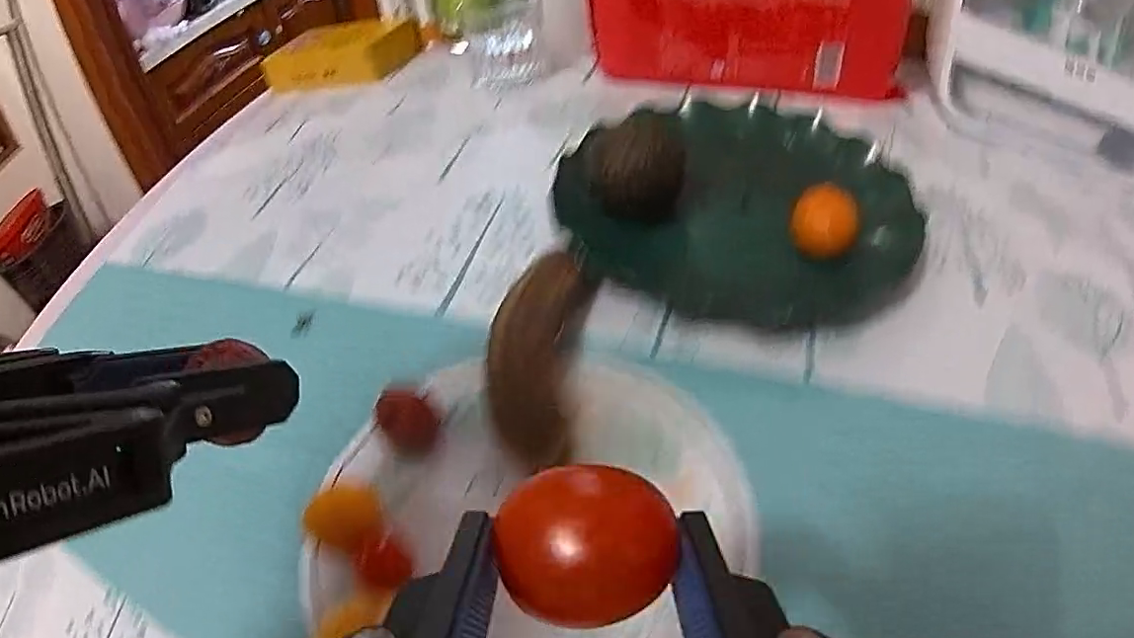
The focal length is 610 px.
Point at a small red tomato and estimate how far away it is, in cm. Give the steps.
Position in the image: (408, 420)
Edge pixels: (381, 393), (433, 445)
Size in the image = sqrt((433 - 381)^2 + (445 - 393)^2) = 74 px
True size: about 3.4 cm
Distance from the camera = focal length * true size / size in the image = 610 * 3.4 / 74 = 28.0 cm
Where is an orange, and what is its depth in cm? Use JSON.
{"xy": [825, 223], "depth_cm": 32.0}
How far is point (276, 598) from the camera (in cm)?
24.0
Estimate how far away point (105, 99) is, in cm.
91.6
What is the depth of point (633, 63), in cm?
50.0
